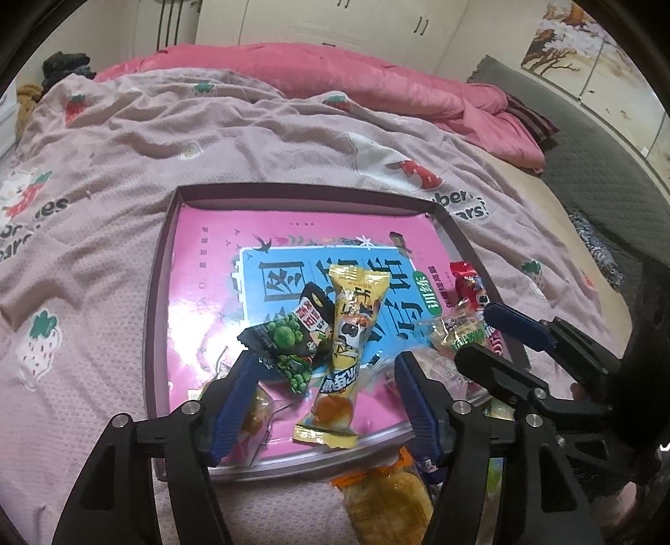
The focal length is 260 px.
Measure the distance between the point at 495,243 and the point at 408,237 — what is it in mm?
147

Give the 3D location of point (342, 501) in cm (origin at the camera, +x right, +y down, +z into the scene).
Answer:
(0.6, 14.1, 11.6)

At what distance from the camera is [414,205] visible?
302 millimetres

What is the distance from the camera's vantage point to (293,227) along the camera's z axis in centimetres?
24.4

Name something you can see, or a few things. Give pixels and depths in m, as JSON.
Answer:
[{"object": "orange pack", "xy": [386, 493], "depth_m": 0.106}, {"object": "pink strawberry-print blanket", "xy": [122, 166], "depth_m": 0.212}, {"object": "yellow snack pack", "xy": [347, 349], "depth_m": 0.141}, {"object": "shallow tray", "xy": [156, 302], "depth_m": 0.140}]

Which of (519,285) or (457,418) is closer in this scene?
(457,418)

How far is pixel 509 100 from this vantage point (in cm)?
107.4

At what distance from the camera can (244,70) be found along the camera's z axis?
406mm

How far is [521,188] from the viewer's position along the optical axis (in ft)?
2.288

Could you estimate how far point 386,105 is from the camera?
60.6cm

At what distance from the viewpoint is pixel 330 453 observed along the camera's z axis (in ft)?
0.426

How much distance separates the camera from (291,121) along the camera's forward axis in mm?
345

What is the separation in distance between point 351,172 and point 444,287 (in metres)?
0.190

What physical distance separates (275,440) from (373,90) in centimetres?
73.1

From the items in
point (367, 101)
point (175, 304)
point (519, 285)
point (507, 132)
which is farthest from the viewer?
point (507, 132)

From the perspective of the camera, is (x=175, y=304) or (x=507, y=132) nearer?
(x=175, y=304)

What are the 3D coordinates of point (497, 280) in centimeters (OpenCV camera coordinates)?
(21.2, 0.7, 29.4)

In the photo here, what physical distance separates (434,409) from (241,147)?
33.2 centimetres
